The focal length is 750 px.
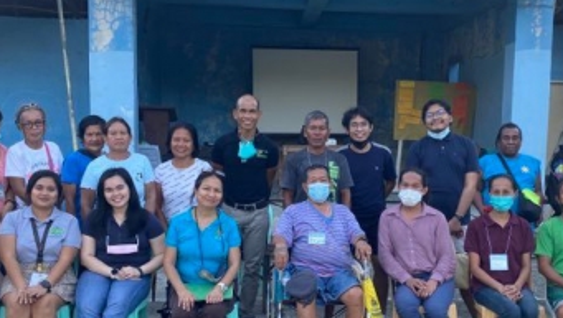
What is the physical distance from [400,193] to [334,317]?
2.94 ft

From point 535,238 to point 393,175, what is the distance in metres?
1.16

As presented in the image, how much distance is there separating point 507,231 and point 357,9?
239 inches

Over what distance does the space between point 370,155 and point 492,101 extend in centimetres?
409

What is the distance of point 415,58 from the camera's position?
41.6 ft

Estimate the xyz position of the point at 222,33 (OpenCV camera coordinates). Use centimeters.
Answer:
(-95, -203, 1240)

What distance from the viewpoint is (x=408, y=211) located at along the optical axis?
4.74m

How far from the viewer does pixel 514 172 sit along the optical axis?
542 cm

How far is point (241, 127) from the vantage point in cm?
522

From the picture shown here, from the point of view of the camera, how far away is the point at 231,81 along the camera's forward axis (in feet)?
41.0

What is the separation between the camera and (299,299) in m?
4.25

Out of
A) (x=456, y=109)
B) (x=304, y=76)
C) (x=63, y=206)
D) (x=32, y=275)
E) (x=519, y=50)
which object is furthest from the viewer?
(x=304, y=76)

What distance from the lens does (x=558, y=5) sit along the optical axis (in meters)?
9.47

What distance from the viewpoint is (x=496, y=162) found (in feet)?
18.1

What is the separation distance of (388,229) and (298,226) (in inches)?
23.1

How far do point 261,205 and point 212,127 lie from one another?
7.21 m

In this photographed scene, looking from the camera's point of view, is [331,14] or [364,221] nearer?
[364,221]

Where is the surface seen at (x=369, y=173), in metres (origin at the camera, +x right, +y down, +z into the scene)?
(0.62, 0.11, 5.31)

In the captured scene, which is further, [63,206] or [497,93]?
[497,93]

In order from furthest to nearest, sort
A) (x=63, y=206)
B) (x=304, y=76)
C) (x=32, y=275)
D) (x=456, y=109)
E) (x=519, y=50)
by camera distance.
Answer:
1. (x=304, y=76)
2. (x=456, y=109)
3. (x=519, y=50)
4. (x=63, y=206)
5. (x=32, y=275)

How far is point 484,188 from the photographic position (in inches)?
207

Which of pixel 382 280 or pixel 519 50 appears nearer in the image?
pixel 382 280

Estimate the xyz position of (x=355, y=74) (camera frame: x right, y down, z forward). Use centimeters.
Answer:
(124, -139, 1243)
